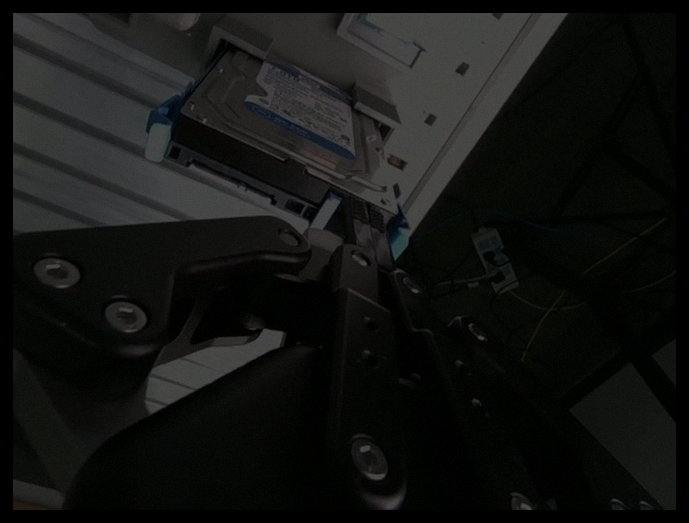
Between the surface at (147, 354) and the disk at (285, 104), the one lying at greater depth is the disk at (285, 104).
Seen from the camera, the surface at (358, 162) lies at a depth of 23.1 centimeters.
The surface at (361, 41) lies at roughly 29.6 centimeters from the camera.
